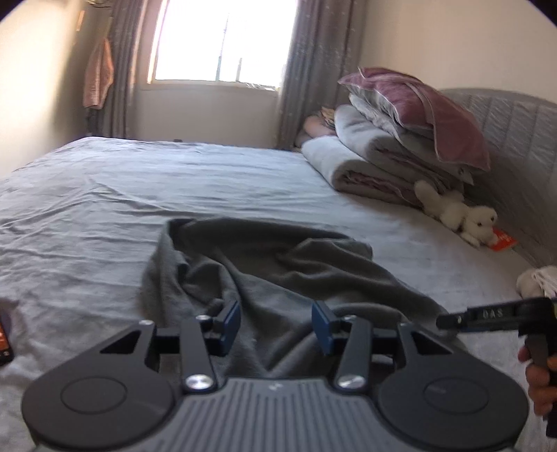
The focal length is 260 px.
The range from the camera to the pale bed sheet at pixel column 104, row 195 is 0.519 meters.
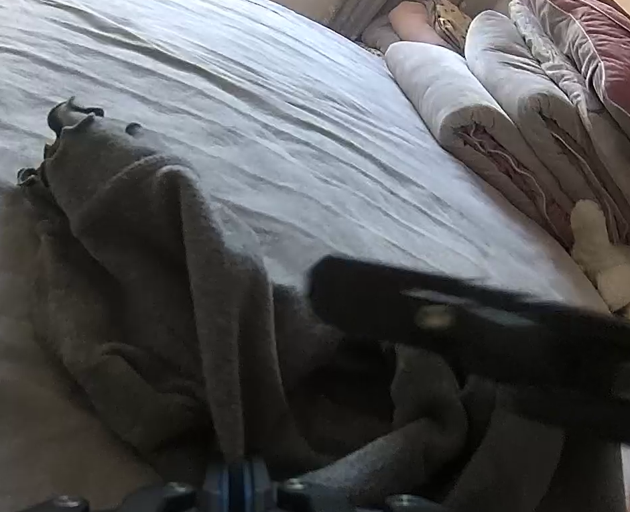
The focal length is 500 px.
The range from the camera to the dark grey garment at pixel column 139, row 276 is 0.156 meters.
